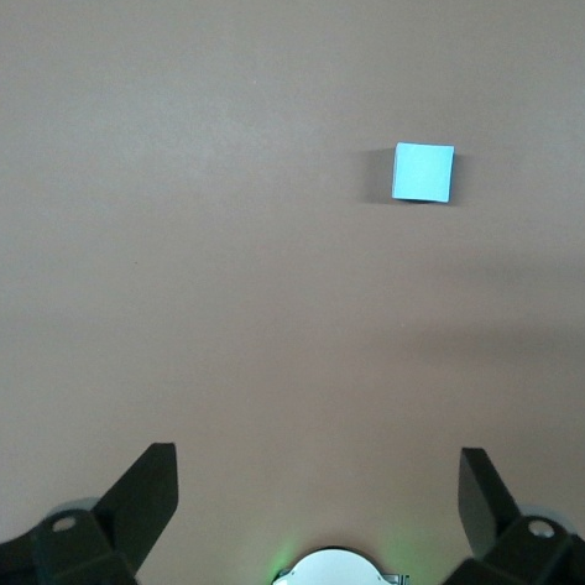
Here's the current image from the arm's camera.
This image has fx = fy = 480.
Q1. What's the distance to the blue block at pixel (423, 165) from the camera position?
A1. Approximately 52.5 cm

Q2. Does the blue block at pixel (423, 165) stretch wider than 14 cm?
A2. No

